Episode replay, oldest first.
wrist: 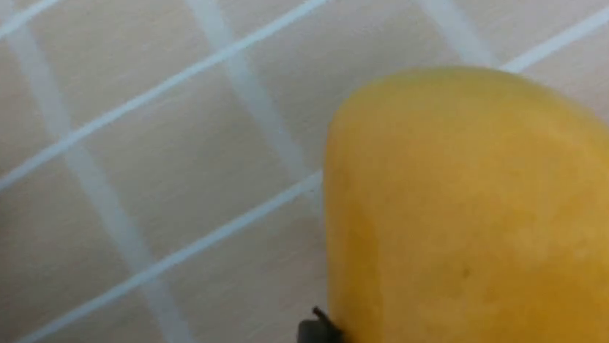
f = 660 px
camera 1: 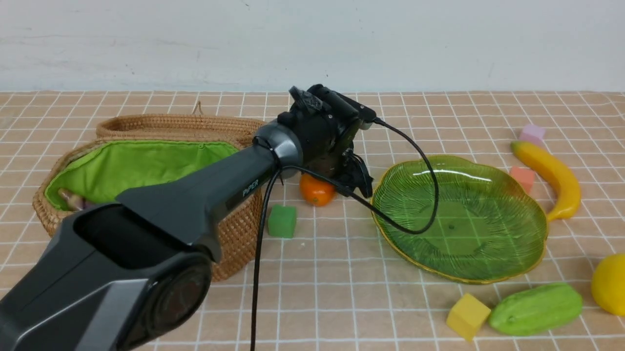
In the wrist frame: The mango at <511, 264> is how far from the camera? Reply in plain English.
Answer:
The camera is 0.102m from the mango at <511, 264>.
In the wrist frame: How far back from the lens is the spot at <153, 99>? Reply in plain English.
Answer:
0.181m or so.
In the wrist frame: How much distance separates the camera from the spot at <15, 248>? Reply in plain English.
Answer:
Roughly 0.182m from the viewpoint.
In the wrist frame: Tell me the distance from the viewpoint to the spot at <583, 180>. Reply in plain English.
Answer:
About 0.107m from the camera.
